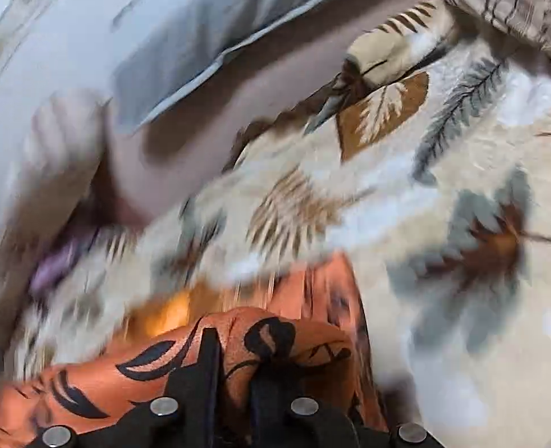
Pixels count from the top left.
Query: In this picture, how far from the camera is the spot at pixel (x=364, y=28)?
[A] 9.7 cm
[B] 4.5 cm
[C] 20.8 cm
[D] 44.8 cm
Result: D
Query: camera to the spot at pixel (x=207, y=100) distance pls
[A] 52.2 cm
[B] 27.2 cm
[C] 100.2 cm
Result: A
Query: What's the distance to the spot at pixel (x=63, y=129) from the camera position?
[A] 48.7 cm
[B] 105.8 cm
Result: A
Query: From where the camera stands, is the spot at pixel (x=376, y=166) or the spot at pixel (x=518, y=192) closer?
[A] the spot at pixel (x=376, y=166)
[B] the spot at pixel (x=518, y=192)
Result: B
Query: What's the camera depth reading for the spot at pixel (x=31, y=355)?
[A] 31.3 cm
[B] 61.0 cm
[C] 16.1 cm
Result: B
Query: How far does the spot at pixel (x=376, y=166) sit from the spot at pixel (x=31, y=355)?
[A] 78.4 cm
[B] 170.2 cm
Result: A
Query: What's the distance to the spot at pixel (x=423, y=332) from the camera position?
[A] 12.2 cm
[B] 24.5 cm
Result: B
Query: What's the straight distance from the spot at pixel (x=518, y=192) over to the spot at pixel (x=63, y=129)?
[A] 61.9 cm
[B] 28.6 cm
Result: A
